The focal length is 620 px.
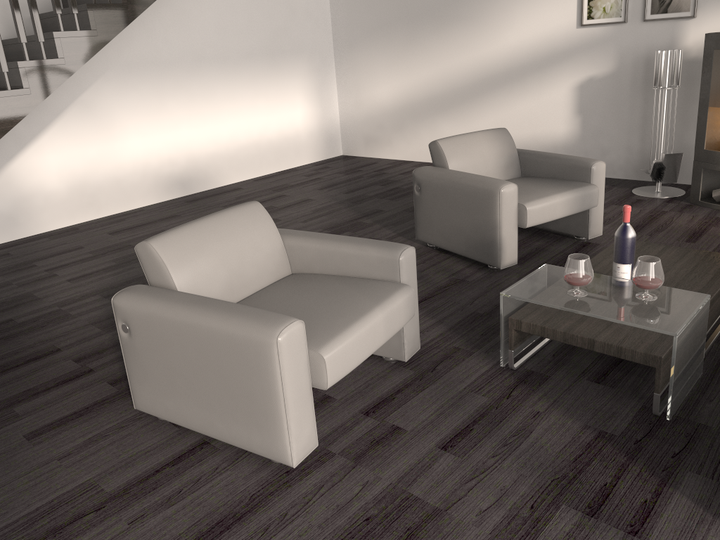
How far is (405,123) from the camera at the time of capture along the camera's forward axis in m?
7.18

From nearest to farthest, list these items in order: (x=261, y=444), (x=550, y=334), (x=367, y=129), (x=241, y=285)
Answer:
(x=261, y=444)
(x=550, y=334)
(x=241, y=285)
(x=367, y=129)

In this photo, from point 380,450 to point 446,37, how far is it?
5.25 m

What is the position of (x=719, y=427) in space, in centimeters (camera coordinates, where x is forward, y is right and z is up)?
(218, 126, -63)

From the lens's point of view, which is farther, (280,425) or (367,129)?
(367,129)

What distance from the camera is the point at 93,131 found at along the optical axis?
18.4 ft

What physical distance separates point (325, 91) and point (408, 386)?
565 cm

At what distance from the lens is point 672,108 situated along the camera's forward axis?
5.24m

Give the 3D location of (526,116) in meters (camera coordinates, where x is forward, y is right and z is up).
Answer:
(6.14, 1.65, 1.28)

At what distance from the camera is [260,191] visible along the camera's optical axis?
6.32 meters

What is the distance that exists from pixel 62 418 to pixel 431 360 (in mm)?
1561

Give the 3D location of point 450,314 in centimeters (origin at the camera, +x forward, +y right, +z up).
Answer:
(321, 47, -35)

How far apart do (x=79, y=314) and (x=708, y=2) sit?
5061 mm

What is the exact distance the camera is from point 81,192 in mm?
5602

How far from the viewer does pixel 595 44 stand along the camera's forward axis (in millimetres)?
5513

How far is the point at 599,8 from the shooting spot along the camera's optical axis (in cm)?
539

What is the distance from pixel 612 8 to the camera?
532 centimetres

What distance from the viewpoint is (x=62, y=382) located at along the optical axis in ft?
9.29

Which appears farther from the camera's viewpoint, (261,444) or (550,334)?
(550,334)

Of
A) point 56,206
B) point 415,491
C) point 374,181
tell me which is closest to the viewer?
point 415,491

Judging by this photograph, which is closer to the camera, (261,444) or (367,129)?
(261,444)

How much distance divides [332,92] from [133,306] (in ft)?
19.1

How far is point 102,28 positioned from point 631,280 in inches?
157
